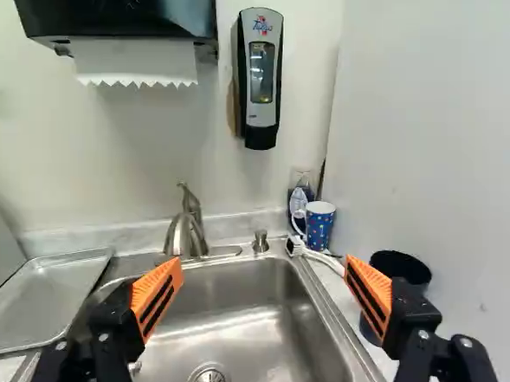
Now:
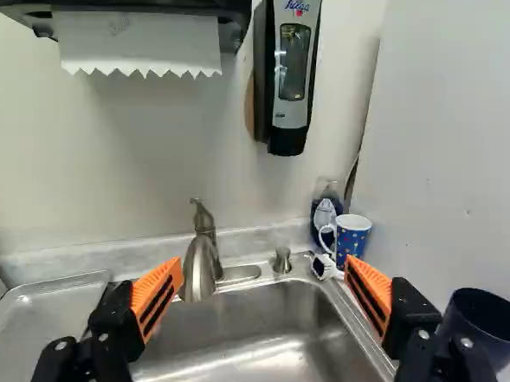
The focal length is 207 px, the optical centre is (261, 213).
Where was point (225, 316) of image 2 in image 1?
[209, 287]
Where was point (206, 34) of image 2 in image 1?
[185, 54]
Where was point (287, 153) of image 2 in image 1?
[261, 147]
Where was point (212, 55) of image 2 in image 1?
[190, 70]
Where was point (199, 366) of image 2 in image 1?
[187, 330]
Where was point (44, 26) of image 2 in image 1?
[63, 48]
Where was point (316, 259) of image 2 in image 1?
[288, 239]
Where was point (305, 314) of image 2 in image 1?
[277, 286]
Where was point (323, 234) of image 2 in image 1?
[296, 218]
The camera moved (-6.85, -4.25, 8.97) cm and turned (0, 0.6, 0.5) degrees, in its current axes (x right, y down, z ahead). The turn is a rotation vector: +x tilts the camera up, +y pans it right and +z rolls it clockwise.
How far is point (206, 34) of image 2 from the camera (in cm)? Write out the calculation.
Same point in image 1: (185, 54)
Lens distortion: small
With the camera's turn undone = (185, 54) rotated by (0, -0.6, -0.5) degrees = (181, 54)
Shift in x = 181 - 206 = -25 px
Pixels from centre = 181 - 261 = -80 px
Depth = (focal length · move right - pixels from centre · move ahead) / shift = (207 · (-6.85) - (-80) · 8.97) / (-25) = (-1417.95 - (-717.6)) / (-25) = -700.35 / (-25) = 28.0 cm
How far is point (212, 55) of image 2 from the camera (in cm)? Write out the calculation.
Same point in image 1: (190, 70)
Lens distortion: small
With the camera's turn undone = (190, 70) rotated by (0, -0.6, -0.5) degrees = (186, 70)
Shift in x = 186 - 212 = -26 px
Pixels from centre = 186 - 261 = -75 px
Depth = (focal length · move right - pixels from centre · move ahead) / shift = (207 · (-6.85) - (-75) · 8.97) / (-26) = (-1417.95 - (-672.75)) / (-26) = -745.2 / (-26) = 28.7 cm
